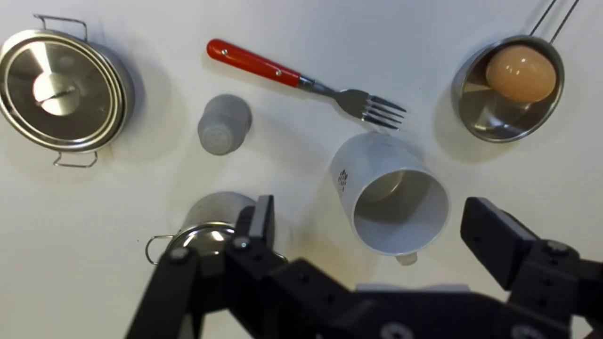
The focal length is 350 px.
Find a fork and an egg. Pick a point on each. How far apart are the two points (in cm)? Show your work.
Fork: pixel (305, 83), depth ≈ 32.0 cm
Egg: pixel (520, 74), depth ≈ 29.3 cm
Offset across the image ≈ 18.2 cm
Depth offset = 32.0 - 29.3 = 2.7 cm
Distance = √(offset across the image² + depth offset²) = √(18.2² + 2.7²) = 18.4 cm
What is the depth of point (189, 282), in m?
0.094
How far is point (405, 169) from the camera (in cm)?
26.0
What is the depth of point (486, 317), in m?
0.087
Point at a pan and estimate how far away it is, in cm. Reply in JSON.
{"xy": [495, 122], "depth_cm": 33.5}
